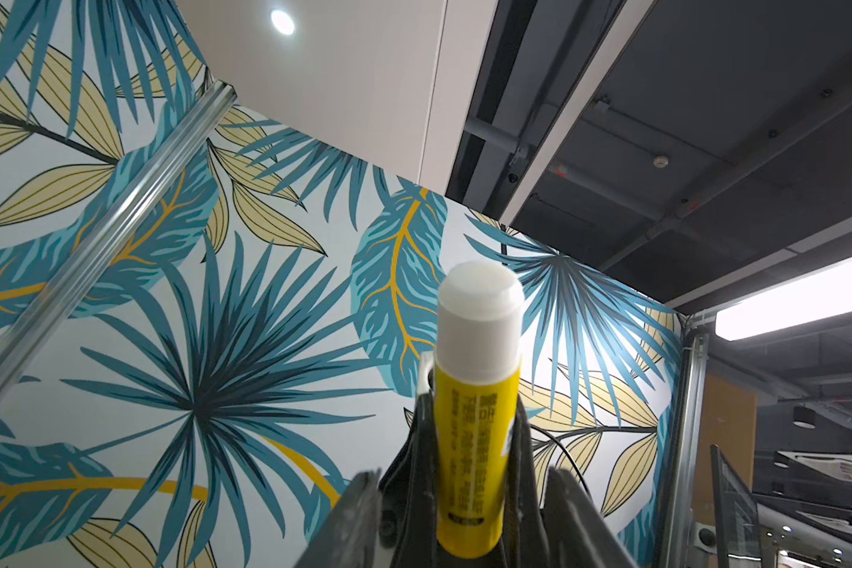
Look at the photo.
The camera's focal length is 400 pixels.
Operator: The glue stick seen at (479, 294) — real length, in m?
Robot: It measures roughly 0.086 metres.
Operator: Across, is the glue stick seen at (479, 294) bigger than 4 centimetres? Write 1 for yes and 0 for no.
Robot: 0
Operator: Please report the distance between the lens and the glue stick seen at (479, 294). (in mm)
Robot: 97 millimetres.
